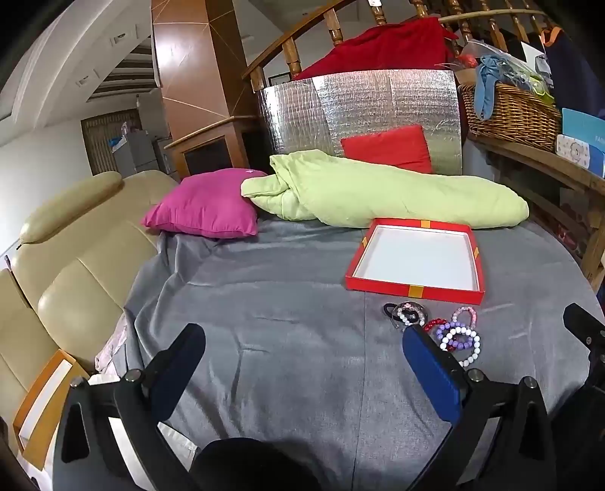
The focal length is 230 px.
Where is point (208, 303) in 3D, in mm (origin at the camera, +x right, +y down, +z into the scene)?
(-221, 105, 508)

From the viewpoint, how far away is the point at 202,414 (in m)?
0.28

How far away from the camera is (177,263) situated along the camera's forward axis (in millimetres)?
630

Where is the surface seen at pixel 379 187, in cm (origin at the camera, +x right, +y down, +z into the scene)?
(20.1, -18.7, 55.8)

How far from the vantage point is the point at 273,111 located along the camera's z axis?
40.21 inches

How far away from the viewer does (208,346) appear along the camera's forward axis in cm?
39.3

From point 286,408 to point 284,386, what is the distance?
0.04 m

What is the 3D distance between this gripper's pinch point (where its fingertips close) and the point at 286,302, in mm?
331

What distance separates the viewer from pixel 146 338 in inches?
16.43

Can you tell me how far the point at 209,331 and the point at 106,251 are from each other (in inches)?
19.46

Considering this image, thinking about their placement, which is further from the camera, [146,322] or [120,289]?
[120,289]

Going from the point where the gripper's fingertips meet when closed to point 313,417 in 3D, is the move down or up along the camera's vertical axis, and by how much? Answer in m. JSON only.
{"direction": "down", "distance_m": 0.175}

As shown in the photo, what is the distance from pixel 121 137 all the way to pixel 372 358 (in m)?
4.91

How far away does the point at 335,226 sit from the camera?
64.4 cm

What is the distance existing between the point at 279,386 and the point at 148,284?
525mm

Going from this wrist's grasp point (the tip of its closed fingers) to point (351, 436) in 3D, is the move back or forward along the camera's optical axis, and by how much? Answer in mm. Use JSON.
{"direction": "forward", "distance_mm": 94}

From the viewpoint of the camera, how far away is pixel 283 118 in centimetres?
103.4

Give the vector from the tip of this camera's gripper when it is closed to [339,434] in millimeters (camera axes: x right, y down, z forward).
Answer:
(48, 189, 100)

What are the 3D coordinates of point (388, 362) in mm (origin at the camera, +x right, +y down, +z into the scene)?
(125, 149, 296)

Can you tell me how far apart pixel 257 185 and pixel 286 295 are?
367 millimetres

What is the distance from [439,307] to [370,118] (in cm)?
97.8

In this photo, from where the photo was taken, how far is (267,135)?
3.606ft

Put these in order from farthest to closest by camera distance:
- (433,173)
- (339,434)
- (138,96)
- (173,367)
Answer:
(138,96)
(433,173)
(339,434)
(173,367)

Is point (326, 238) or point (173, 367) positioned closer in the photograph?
point (173, 367)

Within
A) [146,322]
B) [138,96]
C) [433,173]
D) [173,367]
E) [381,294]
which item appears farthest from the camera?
[138,96]

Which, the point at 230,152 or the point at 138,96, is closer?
the point at 230,152

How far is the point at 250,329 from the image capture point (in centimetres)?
41.0
